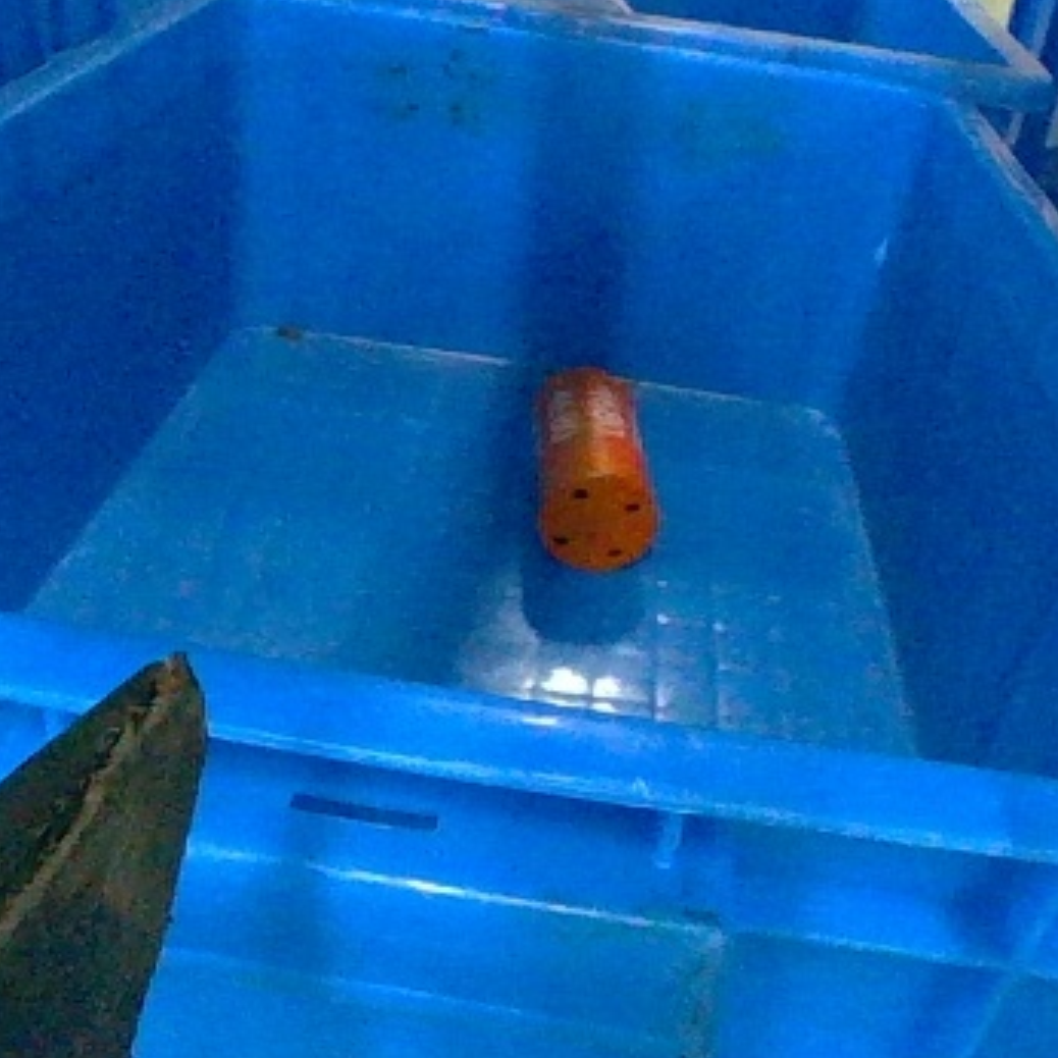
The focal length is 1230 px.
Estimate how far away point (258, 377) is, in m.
0.555
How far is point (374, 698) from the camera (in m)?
0.159
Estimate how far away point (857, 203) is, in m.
0.527
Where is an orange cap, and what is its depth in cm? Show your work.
Position in the image: (600, 506)
Opposite edges: (541, 470), (648, 468)
Size in pixels = √((648 - 541)² + (470 - 468)²) = 107 px
True size ≈ 4.0 cm
Depth = focal length × true size / size in pixels = 1230 × 4.0 / 107 = 46.0 cm
